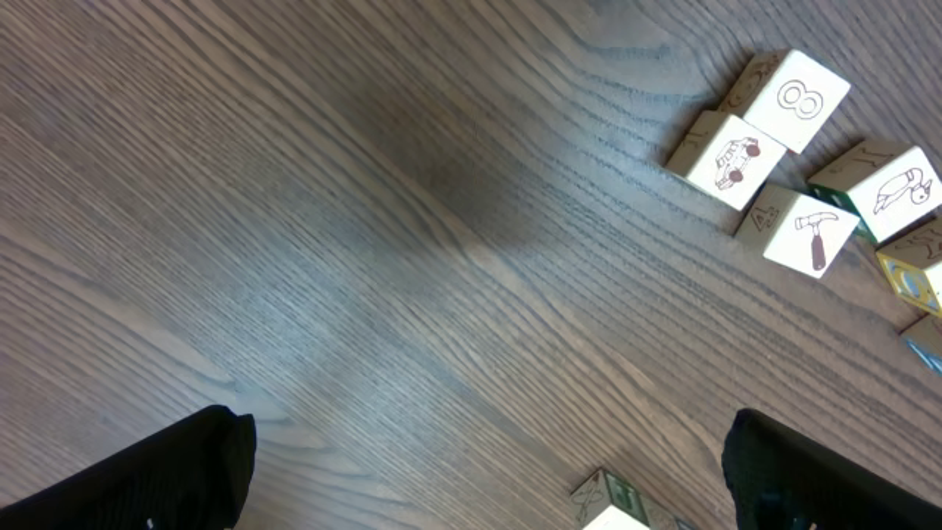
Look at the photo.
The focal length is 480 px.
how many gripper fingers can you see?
Two black gripper fingers are visible.

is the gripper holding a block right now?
No, there's nothing held between the gripper fingers.

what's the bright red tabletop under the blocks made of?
The surface isn't bright red, it's brownish-grey with a wood grain look.

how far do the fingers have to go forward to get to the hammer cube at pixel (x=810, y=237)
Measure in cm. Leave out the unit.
12

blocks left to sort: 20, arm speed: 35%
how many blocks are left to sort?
There are 20 blocks left to sort.

